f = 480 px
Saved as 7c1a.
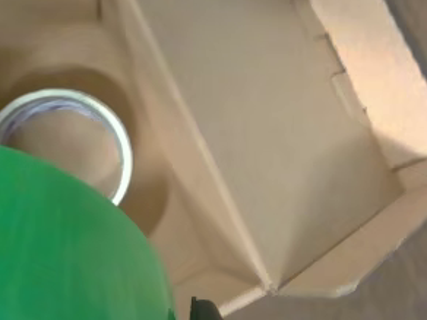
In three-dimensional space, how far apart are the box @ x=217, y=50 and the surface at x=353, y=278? 12.7 cm
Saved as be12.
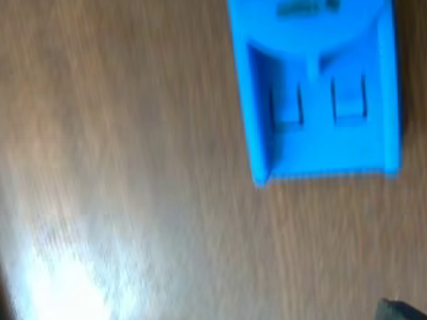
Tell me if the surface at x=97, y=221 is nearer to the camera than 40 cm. Yes
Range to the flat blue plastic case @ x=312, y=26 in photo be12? 15.9 cm
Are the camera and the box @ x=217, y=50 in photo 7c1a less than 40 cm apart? Yes
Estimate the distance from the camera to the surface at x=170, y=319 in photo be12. 22.5 cm
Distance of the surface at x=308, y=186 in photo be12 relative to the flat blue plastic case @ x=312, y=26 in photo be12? 6.9 cm
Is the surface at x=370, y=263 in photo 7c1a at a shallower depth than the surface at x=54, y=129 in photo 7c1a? Yes
